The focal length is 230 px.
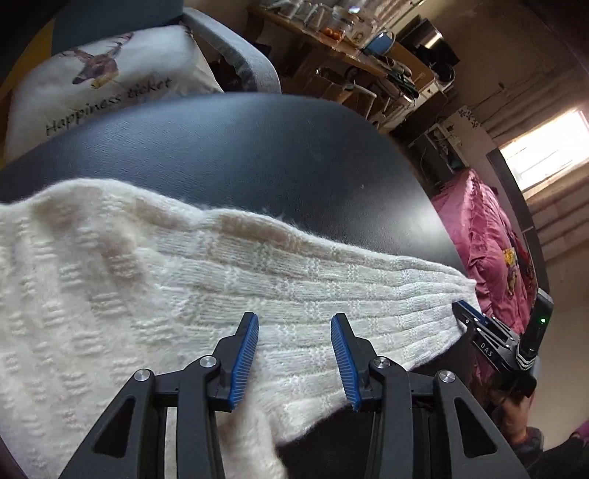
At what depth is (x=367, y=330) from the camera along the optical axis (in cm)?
17.2

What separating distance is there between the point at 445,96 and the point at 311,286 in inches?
98.78

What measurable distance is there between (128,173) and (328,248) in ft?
0.55

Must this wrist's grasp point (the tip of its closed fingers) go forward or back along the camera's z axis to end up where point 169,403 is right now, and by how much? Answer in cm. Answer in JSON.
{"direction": "back", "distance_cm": 7.0}

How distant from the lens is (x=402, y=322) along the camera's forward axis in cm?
19.7

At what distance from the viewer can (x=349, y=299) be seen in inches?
6.93

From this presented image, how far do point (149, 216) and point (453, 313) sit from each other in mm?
362

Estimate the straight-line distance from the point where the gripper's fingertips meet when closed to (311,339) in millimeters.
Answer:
29

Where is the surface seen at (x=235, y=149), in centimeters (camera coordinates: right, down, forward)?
(-5.2, -9.5, 17.9)

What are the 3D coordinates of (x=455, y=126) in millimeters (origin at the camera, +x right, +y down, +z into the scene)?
(1626, -1320, 1562)

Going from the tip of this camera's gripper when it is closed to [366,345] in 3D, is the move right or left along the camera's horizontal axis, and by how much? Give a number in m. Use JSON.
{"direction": "right", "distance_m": 0.032}

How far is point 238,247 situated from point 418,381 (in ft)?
0.41

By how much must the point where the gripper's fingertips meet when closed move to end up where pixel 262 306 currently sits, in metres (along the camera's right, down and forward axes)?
(-0.020, -0.003, 0.011)

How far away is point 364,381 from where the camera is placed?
0.07 m

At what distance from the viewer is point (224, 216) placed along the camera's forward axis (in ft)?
0.45

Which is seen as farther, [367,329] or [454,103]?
[454,103]

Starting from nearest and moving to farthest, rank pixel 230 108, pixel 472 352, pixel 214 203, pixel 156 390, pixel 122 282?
pixel 156 390 < pixel 122 282 < pixel 214 203 < pixel 230 108 < pixel 472 352

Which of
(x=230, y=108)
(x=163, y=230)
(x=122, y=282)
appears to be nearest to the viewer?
(x=122, y=282)

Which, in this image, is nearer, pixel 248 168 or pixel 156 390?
pixel 156 390

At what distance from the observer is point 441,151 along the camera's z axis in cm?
173.6

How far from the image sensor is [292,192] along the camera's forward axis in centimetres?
19.2

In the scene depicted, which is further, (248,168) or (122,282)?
(248,168)

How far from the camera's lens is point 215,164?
164mm

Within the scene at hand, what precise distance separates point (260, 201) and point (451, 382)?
16.8 cm

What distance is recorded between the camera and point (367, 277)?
19.5 centimetres

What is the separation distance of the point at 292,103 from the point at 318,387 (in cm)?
31.7

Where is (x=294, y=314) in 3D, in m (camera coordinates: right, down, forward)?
(0.000, 0.038, 0.149)
